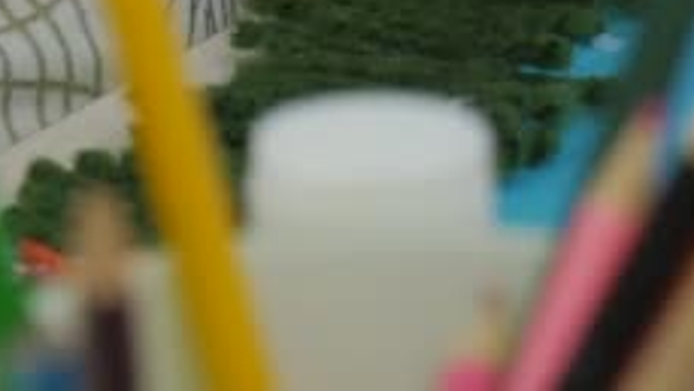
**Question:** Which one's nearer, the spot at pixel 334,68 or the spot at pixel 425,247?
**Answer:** The spot at pixel 425,247

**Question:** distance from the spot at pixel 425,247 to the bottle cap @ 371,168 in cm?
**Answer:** Approximately 1.3 centimeters

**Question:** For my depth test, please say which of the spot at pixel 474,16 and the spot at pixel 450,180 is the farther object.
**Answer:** The spot at pixel 474,16

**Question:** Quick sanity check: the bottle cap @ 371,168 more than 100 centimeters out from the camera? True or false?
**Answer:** False

